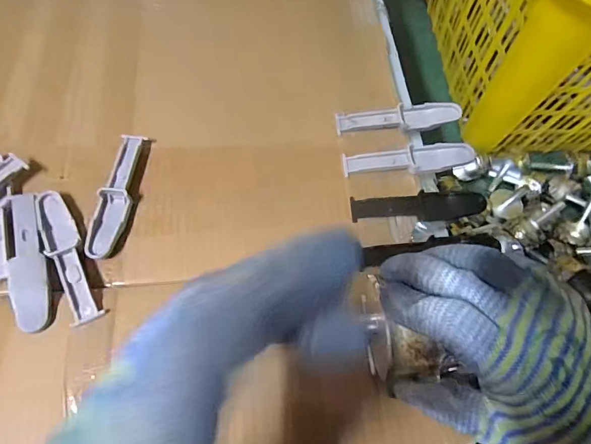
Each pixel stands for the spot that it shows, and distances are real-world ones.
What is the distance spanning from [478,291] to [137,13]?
1.309ft

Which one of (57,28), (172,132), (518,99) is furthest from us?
(518,99)

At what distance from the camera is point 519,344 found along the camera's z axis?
0.578ft

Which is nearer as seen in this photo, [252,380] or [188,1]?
[252,380]

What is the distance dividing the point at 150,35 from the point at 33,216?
0.673 ft

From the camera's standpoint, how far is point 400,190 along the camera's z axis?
32.1cm

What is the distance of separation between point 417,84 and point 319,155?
2.289 feet

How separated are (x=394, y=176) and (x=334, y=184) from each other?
5.0 cm

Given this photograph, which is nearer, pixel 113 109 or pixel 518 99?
pixel 113 109

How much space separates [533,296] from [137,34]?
0.394 metres

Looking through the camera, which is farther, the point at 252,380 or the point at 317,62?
the point at 317,62

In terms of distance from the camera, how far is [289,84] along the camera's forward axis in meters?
0.364

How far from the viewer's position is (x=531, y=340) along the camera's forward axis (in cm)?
17.6

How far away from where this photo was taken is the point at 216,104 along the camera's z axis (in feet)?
1.164

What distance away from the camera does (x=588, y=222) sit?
0.680 meters

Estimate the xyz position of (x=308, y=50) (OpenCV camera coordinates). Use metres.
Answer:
(0.013, -0.161, 0.375)

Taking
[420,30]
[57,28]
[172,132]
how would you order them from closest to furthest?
[172,132] → [57,28] → [420,30]

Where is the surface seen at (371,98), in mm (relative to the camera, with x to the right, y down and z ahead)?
(68, -110, 357)

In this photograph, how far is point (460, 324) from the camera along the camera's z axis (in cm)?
18.1

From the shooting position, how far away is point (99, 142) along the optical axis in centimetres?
33.1

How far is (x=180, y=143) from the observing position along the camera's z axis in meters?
0.337

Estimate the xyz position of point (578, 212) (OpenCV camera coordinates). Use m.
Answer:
(0.535, -0.019, 0.756)

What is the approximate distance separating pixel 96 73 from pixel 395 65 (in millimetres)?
282
